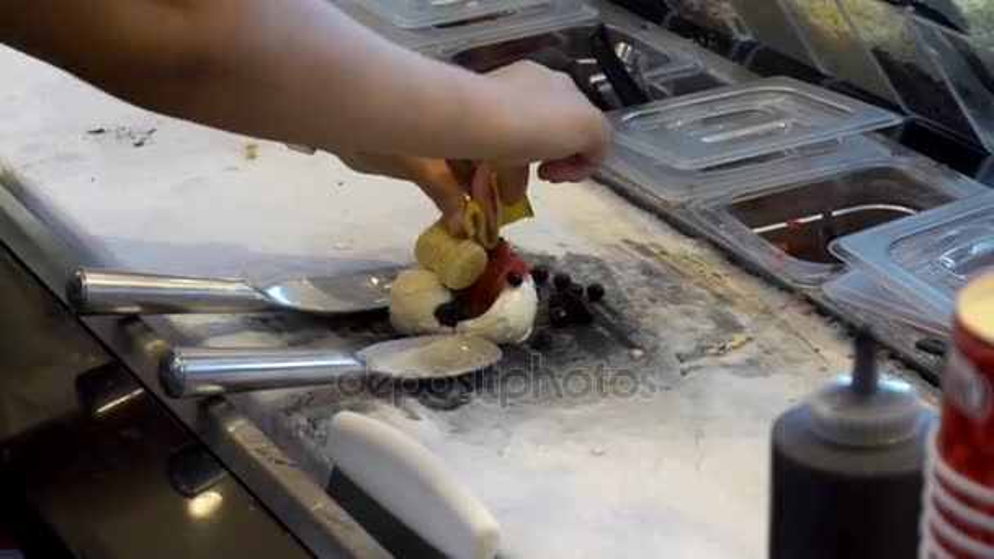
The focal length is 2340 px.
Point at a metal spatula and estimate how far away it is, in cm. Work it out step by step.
Pixel: (322, 365)
Edge pixels: (159, 375), (499, 352)
Size in the image = √((499 - 159)² + (375 - 352)²) = 341 px
Physical size ≈ 22.0 cm
Distance from the camera = focal length × physical size / size in the image = 2340 × 22.0 / 341 = 151.0 cm
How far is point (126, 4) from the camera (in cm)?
129.7
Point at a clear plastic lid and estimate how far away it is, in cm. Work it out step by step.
Pixel: (744, 123)
Edge pixels: (617, 136), (898, 116)
Size in the image = √((898 - 617)² + (136 - 116)²) = 282 px
Physical size ≈ 22.1 cm
Distance from the camera = focal length × physical size / size in the image = 2340 × 22.1 / 282 = 183.4 cm
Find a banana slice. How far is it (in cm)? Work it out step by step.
Pixel: (450, 257)
Edge pixels: (417, 237), (481, 273)
Size in the image = √((481 - 417)² + (273 - 237)²) = 73 px
Physical size ≈ 5.0 cm
Distance from the camera = focal length × physical size / size in the image = 2340 × 5.0 / 73 = 160.3 cm
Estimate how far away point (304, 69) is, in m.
1.37
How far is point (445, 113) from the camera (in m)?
1.46
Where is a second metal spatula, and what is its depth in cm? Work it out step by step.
Pixel: (228, 295)
Edge pixels: (67, 295), (385, 295)
Size in the image = 385 - 67 = 318 px
Physical size ≈ 21.3 cm
Distance from the camera = focal length × physical size / size in the image = 2340 × 21.3 / 318 = 156.7 cm
